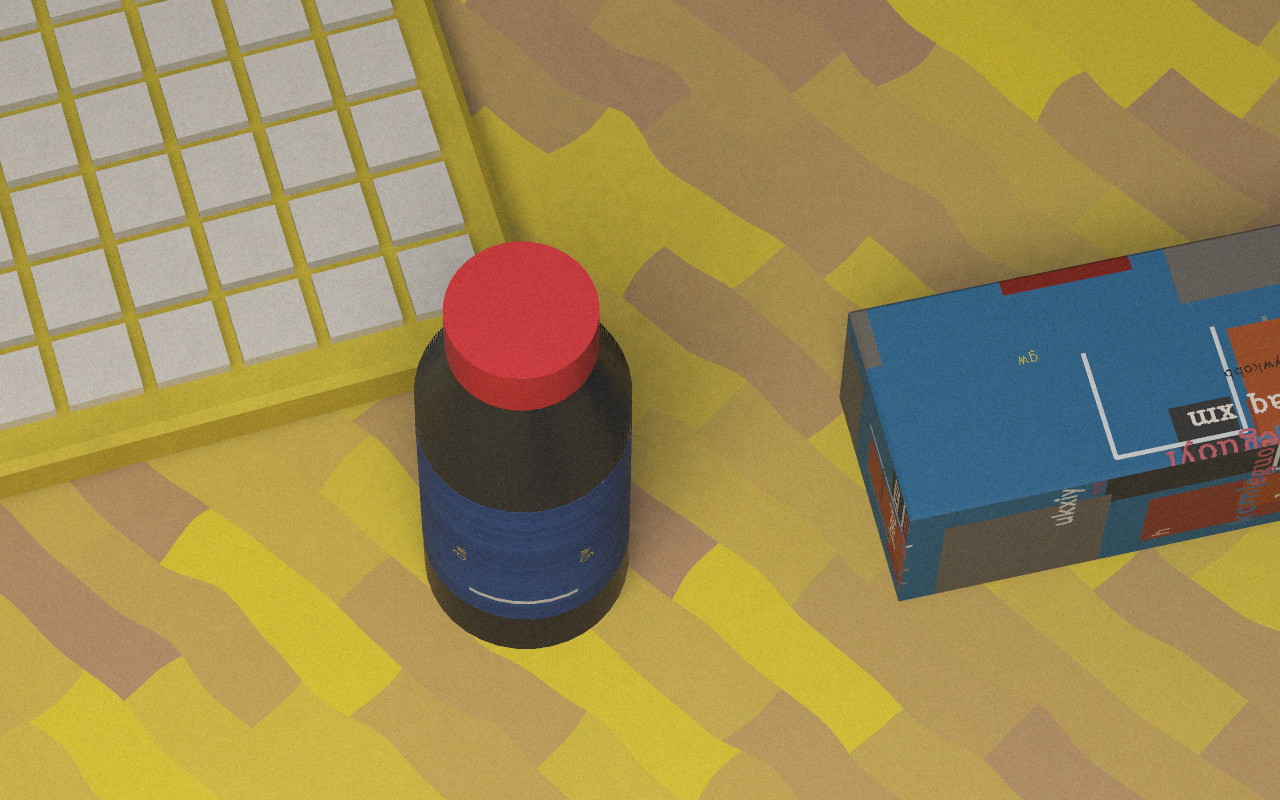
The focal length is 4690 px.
Test: the bottle width greater than 0.1 meters?
Answer: nope
What is the depth value of the bottle (metres)? A rough figure will do. Reply in plain English.
Answer: Seen from the camera, the bottle lies at a depth of 0.91 meters.
